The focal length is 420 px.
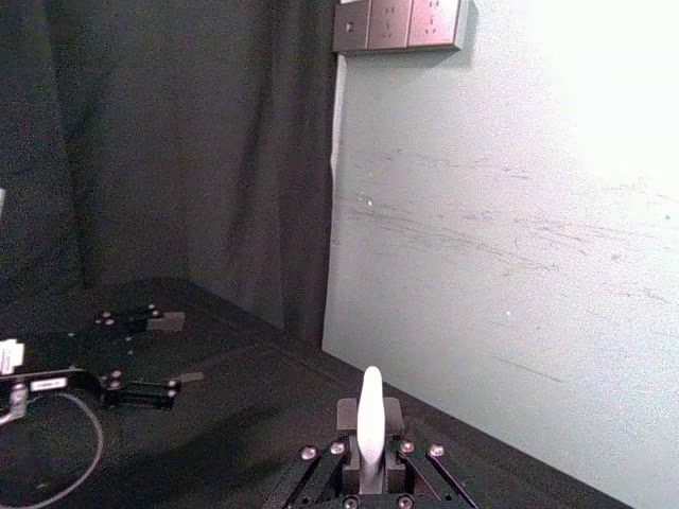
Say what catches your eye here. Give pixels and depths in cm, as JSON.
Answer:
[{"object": "dark curtain", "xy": [160, 159], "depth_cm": 76.9}]

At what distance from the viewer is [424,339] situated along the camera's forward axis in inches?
33.93

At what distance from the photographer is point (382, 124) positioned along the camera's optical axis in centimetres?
84.4

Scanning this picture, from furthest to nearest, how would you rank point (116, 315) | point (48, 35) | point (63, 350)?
point (48, 35) > point (116, 315) > point (63, 350)

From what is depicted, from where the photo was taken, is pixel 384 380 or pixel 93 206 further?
pixel 384 380

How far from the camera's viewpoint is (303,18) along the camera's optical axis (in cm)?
80.9

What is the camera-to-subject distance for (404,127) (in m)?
0.814

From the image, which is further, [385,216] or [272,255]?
[272,255]

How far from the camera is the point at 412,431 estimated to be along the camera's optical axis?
18.28 inches

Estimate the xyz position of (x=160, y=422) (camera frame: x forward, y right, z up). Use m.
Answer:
(0.440, -0.189, -0.178)

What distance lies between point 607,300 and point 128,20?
2.881 feet

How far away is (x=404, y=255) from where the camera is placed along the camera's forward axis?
33.84 inches

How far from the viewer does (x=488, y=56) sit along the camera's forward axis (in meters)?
0.696

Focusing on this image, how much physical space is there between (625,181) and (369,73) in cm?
50.0

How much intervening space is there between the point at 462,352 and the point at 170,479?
589 millimetres

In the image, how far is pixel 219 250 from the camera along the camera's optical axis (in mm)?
894

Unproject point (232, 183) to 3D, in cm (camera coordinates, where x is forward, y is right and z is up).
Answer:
(85.9, -21.8, 14.7)

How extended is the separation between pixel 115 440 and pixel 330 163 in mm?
663
